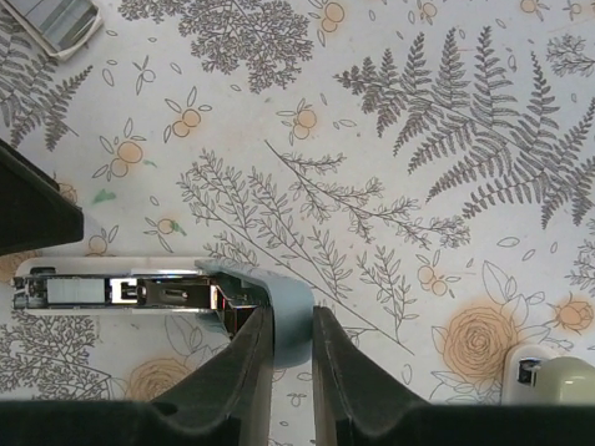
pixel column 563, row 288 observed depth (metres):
0.266
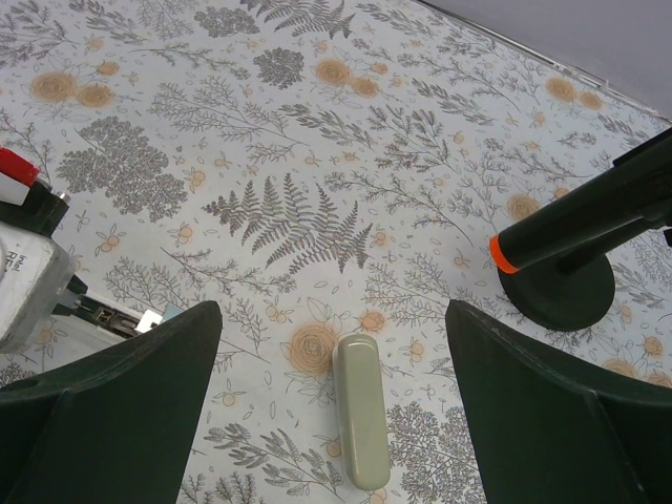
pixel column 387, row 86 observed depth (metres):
0.473
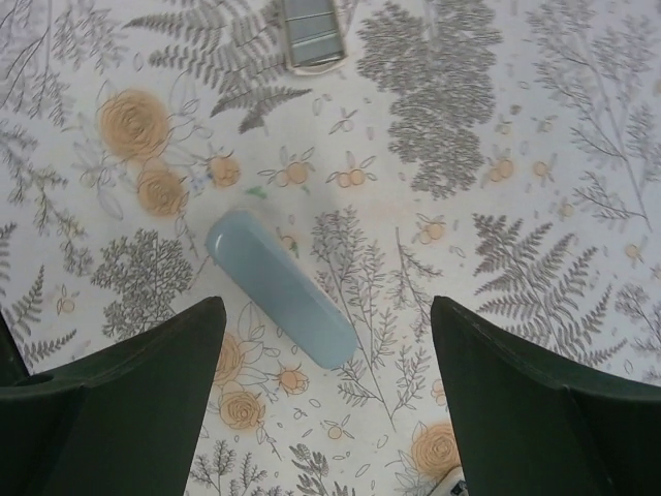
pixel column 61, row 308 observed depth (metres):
0.245
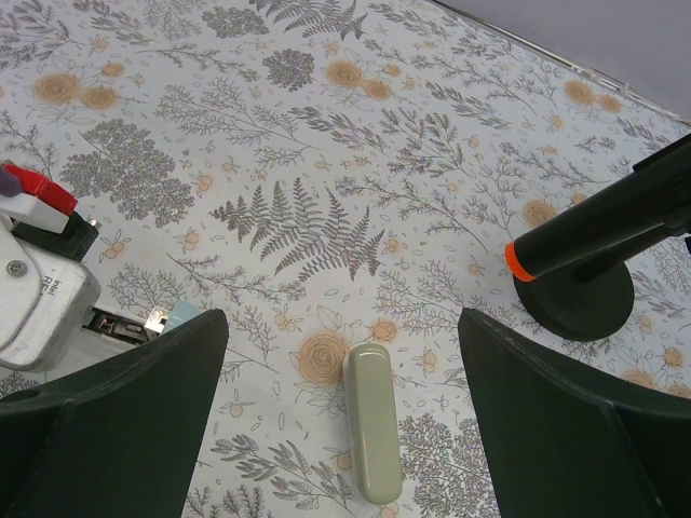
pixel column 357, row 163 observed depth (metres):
0.423
